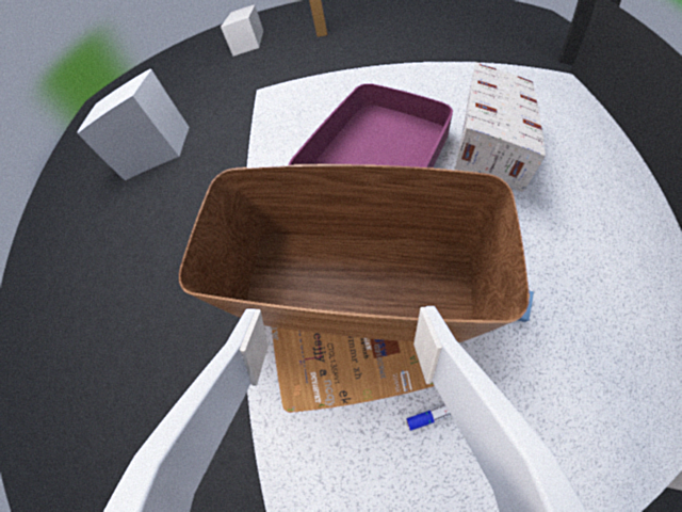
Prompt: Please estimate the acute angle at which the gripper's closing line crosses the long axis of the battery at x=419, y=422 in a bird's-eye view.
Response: 15 deg

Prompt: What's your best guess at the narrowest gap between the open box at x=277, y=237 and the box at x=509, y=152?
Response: 5.6 in

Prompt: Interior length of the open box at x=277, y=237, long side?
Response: 12.7 in

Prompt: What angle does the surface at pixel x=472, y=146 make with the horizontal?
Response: 90 deg

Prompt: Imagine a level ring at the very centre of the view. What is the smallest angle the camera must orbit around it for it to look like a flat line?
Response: 66 deg

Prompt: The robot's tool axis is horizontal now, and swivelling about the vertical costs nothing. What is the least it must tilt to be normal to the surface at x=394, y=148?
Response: 90 deg

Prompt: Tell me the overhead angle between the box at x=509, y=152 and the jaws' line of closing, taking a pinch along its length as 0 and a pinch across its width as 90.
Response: 67 deg

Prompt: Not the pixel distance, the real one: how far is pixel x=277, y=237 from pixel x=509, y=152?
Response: 15.4 in

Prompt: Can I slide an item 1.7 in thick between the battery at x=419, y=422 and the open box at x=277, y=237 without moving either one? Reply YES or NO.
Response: YES

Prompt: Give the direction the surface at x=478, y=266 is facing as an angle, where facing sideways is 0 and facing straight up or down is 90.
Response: 0 deg

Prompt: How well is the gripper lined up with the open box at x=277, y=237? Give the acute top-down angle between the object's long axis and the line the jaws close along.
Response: 8 deg

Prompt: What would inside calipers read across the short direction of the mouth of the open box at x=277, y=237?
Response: 5.7 in

